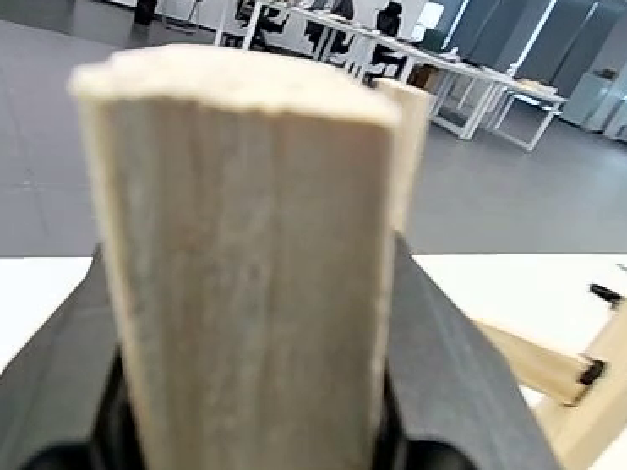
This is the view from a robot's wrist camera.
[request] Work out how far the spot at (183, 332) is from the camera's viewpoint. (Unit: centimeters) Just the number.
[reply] 6
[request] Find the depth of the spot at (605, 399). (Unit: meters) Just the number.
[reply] 0.22
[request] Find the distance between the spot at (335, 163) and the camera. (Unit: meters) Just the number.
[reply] 0.05
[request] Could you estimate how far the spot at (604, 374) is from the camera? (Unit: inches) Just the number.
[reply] 9
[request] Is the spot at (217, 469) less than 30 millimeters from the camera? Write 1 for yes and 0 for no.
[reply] 0
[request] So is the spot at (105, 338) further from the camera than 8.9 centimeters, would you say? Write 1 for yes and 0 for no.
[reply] 0
